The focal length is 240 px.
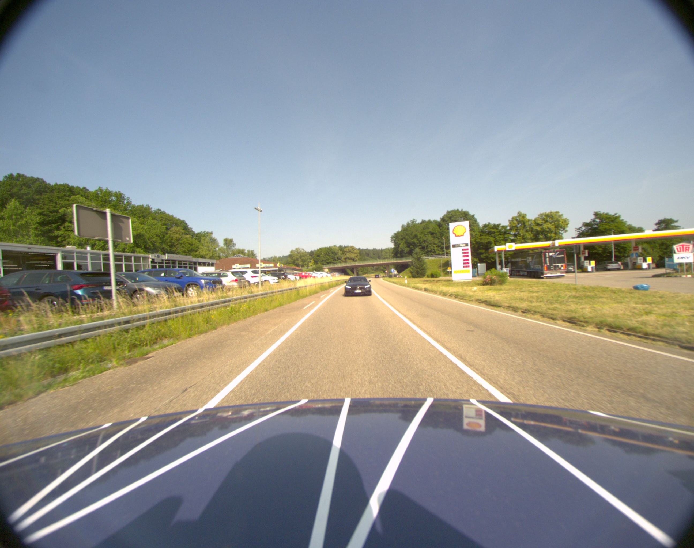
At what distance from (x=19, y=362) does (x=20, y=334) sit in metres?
0.74

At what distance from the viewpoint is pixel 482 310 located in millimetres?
9661

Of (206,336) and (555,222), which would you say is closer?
(206,336)

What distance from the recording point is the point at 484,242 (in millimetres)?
64192

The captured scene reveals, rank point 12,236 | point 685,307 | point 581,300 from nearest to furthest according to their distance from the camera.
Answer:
point 685,307
point 581,300
point 12,236

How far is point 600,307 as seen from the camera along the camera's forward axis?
25.8ft

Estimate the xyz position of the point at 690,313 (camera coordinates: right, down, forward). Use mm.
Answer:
(8731, 942, 6213)

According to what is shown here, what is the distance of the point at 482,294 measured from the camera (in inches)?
511

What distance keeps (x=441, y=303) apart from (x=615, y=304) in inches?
226

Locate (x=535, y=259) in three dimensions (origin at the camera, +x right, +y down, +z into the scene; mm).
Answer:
(27902, -2625, 36394)

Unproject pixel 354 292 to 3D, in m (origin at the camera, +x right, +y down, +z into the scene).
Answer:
(0.45, 1.25, 19.60)

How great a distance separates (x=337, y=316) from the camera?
9.84 meters

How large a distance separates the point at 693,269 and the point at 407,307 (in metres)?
29.6

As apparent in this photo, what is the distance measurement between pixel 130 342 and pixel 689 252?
36.9 meters

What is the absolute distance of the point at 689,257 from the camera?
67.2 feet

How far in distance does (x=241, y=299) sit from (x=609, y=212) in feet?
265

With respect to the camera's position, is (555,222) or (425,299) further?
(555,222)

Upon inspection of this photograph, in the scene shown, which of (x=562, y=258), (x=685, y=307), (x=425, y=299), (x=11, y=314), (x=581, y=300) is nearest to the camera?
(x=11, y=314)

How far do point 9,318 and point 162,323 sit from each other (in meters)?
2.72

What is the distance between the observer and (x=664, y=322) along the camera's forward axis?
5748mm

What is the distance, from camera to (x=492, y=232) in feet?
222

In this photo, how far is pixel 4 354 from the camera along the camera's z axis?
381 cm

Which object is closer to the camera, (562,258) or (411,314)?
(411,314)
